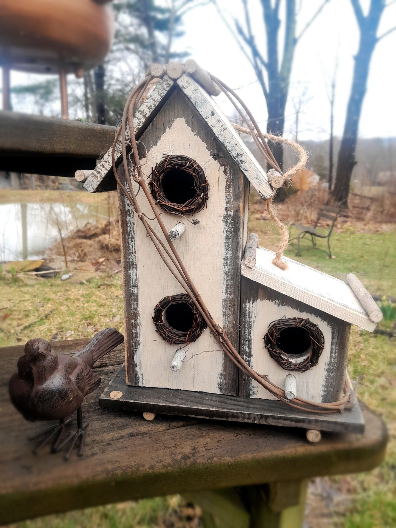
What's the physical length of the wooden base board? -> 23.9 cm
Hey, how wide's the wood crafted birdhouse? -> 19.3 cm
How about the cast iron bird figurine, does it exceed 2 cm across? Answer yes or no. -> Yes
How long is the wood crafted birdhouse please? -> 31.5 cm
